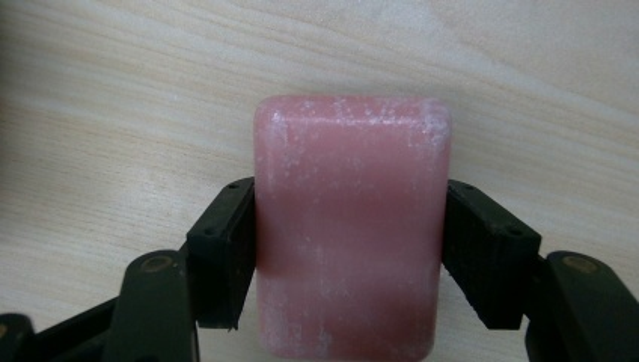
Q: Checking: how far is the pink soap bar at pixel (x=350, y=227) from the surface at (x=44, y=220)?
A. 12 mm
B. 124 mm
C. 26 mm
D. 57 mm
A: B. 124 mm
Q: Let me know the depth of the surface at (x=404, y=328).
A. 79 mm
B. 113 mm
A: A. 79 mm
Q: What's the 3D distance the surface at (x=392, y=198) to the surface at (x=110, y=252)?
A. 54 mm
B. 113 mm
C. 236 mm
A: B. 113 mm
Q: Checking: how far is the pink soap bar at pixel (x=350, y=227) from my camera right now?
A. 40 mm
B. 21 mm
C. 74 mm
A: C. 74 mm
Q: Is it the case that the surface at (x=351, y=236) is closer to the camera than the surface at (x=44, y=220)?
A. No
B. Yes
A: B. Yes
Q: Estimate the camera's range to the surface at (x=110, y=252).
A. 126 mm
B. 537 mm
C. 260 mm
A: A. 126 mm
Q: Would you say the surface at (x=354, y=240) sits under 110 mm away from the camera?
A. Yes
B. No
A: A. Yes
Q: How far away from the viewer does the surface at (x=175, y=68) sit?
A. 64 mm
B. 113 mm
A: B. 113 mm
